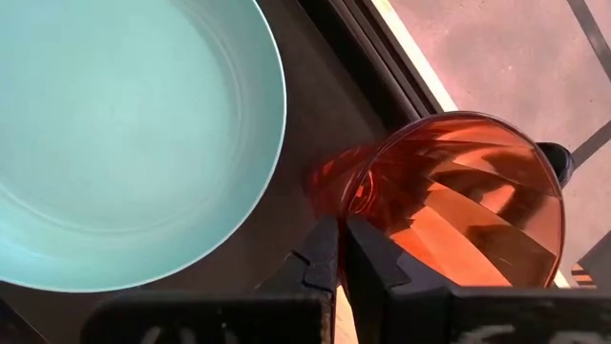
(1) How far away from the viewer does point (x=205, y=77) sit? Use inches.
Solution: Depth: 9.5 inches.
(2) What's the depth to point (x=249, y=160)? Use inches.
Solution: About 9.4 inches from the camera.
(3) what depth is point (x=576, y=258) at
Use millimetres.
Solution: Somewhere near 1358 millimetres.
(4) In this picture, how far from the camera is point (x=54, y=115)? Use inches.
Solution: Estimated at 8.8 inches.
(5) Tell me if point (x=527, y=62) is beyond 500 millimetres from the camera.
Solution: Yes.
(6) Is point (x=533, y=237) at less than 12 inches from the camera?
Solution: Yes.
